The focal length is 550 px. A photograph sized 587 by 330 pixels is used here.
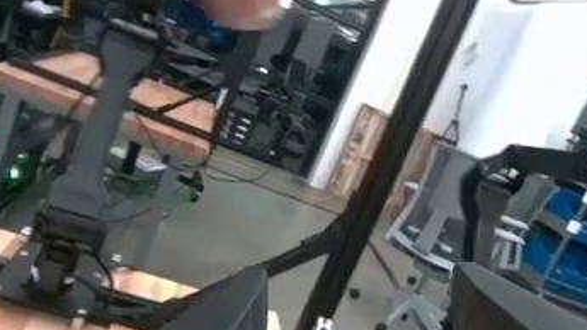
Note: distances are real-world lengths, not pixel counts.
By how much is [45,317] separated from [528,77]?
450.4cm

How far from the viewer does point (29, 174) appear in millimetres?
2590

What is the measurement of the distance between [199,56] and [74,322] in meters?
2.932

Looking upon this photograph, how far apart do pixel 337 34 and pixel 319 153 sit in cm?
114.5

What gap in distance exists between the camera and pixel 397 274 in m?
3.935

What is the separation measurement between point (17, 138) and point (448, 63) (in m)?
1.875

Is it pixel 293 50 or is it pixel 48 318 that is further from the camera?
pixel 293 50

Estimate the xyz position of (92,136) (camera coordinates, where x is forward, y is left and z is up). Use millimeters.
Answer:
(699, 249, 34)

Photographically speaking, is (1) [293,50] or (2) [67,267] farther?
(1) [293,50]

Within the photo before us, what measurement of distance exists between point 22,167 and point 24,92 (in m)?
0.664

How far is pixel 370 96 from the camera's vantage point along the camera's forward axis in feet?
17.348

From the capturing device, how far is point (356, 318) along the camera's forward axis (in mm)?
3199

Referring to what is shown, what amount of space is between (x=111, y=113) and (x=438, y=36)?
421mm

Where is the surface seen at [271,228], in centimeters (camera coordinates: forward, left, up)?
(410.5, 16.0, -47.9)

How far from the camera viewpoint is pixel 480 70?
4.831 m

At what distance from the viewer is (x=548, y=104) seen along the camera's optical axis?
14.893 ft

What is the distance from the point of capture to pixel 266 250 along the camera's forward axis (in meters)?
3.646

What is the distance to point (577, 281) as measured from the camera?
470.9 cm

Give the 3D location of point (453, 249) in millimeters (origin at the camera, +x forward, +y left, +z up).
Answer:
(3170, -939, -495)

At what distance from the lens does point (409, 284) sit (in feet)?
12.259
